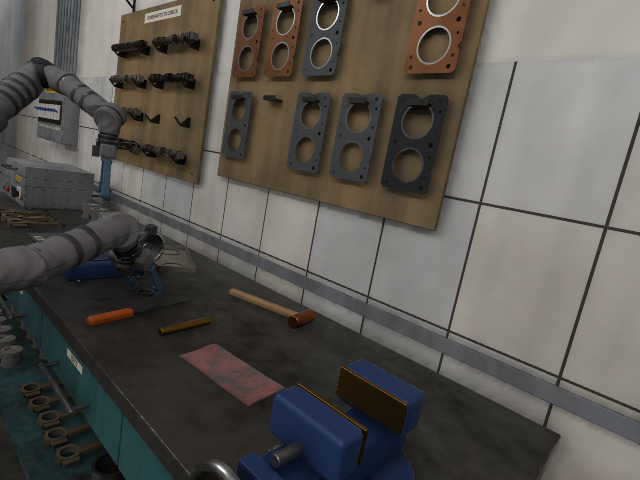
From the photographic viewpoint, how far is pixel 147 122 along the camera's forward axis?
2.000m

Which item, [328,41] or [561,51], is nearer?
[561,51]

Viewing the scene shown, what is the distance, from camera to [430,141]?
0.978 m

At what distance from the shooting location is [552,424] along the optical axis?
2.776 feet

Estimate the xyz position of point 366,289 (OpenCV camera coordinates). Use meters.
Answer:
(0.134, 0.143, 1.159)

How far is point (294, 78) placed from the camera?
131.1 cm

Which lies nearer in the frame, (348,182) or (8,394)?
(348,182)

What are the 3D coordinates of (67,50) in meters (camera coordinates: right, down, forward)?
(-1.749, -1.313, 2.778)

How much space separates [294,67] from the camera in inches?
51.61

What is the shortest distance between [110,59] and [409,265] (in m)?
2.265

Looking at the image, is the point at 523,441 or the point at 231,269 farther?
the point at 231,269

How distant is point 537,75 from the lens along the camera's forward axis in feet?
2.816

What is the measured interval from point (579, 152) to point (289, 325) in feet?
2.596

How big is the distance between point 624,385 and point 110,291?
1.232 meters

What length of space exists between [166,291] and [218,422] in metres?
0.629

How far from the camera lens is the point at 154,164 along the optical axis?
6.419 ft

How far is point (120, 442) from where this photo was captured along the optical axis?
29.23 inches

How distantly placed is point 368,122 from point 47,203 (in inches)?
68.23

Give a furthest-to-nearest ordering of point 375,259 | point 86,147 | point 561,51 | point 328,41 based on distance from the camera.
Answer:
point 86,147
point 328,41
point 375,259
point 561,51

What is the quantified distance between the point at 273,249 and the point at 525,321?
2.737ft

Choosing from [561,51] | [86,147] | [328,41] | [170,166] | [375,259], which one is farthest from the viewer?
[86,147]

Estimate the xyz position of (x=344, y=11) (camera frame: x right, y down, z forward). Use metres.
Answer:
(0.070, -0.655, 1.149)

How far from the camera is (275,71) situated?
134.5 centimetres
